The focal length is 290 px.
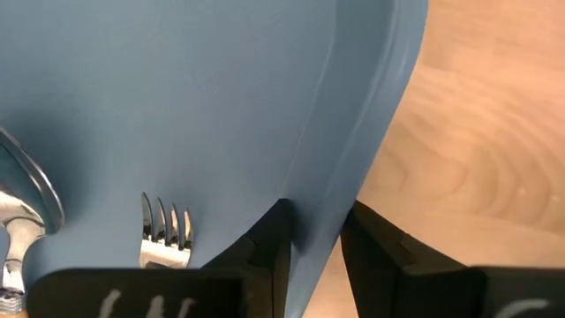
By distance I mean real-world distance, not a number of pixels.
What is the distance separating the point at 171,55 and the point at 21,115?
0.07 metres

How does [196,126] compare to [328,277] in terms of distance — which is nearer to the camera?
[196,126]

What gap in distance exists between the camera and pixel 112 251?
4.99 inches

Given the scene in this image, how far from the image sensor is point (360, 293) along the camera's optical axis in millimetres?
78

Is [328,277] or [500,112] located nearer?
[500,112]

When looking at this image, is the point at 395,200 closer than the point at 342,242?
No

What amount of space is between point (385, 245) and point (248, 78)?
7.0cm

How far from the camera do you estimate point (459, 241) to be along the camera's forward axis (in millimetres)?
117

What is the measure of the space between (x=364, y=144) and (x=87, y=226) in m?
0.12

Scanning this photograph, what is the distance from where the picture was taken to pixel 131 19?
9.9 cm

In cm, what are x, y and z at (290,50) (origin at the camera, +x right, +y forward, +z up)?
(0.2, 9.6, 3.7)

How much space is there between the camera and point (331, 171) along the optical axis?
92 millimetres

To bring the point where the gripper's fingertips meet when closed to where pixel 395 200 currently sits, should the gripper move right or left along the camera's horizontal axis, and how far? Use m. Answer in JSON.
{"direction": "right", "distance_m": 0.034}

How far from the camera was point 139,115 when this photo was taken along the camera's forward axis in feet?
0.36

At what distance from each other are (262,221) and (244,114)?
4.2cm

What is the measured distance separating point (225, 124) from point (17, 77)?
86mm

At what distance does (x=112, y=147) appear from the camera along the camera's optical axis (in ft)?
0.38

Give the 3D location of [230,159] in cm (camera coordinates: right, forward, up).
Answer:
(-2.1, 11.1, 0.0)

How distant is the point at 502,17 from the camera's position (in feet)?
0.30

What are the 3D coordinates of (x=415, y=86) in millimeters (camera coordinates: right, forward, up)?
(47, 101, 26)

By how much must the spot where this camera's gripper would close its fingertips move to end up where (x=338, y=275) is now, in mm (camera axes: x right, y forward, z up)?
(14, 19, -34)

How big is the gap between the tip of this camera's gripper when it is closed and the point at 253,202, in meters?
0.02

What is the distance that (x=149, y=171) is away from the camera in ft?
0.38

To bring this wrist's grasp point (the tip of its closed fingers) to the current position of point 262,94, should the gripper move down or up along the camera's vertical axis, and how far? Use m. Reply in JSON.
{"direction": "up", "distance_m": 0.042}

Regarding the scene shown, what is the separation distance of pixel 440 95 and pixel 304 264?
0.253 ft
